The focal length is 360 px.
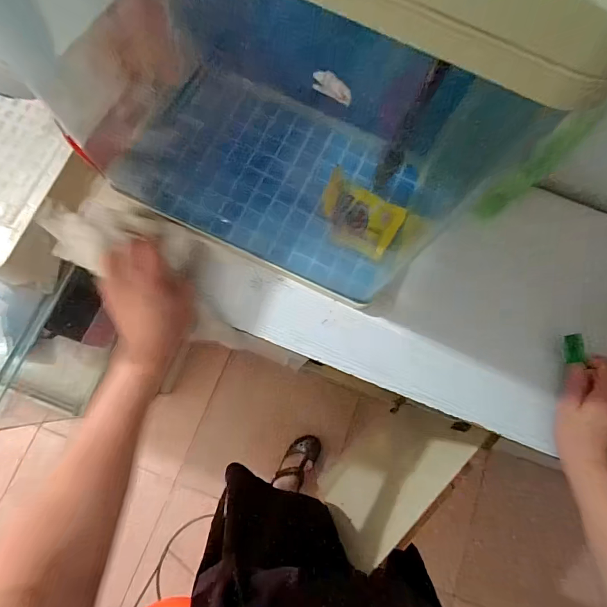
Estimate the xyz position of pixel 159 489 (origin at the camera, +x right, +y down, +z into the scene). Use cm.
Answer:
(-47.0, 60.6, 116.9)

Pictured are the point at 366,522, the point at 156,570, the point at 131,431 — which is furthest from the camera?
the point at 156,570

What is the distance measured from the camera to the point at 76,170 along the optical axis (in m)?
0.46

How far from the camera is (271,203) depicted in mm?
476

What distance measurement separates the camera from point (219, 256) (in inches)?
17.29

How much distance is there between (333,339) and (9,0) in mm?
426

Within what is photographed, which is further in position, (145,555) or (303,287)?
(145,555)

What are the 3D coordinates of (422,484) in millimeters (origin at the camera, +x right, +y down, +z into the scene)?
(220, 335, 662)

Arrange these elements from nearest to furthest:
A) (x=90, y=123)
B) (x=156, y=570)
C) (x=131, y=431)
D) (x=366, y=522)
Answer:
(x=131, y=431), (x=90, y=123), (x=366, y=522), (x=156, y=570)

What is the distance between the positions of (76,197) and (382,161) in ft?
1.32

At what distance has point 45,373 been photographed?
729 millimetres

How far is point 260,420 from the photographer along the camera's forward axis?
134.4 centimetres

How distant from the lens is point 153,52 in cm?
42.7

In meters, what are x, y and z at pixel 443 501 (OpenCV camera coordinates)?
(0.223, 0.316, 0.571)

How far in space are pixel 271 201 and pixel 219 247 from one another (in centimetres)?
9.7

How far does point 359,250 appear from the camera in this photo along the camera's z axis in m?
0.46

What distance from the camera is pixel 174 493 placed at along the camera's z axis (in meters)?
1.19

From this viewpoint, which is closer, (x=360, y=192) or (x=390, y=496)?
(x=360, y=192)

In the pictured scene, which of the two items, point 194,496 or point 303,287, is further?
point 194,496

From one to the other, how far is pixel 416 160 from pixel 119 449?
475 millimetres

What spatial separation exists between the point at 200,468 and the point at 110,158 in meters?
1.10

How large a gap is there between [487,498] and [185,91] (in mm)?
688

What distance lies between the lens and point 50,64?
0.33 m
